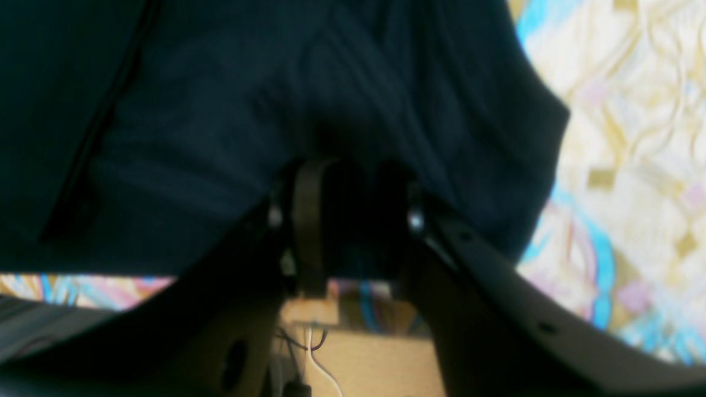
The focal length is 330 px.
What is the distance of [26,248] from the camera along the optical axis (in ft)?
0.500

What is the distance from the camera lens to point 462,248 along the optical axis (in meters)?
0.075

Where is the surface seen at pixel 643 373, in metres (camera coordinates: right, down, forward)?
(0.041, 0.025, 0.045)

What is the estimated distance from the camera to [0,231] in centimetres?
15.2

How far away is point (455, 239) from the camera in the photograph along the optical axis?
0.258ft

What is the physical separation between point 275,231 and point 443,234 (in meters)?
0.042

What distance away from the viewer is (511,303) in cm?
6.0

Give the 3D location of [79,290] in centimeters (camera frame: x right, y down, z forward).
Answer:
(-12.9, 4.4, 15.3)

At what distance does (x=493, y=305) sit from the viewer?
60 millimetres

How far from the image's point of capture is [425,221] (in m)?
0.086

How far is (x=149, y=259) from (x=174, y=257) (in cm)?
1.3

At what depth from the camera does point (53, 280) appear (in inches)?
6.09

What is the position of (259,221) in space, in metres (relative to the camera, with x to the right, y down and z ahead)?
(-0.025, 0.006, 0.087)

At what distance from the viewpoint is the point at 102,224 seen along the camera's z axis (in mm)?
143
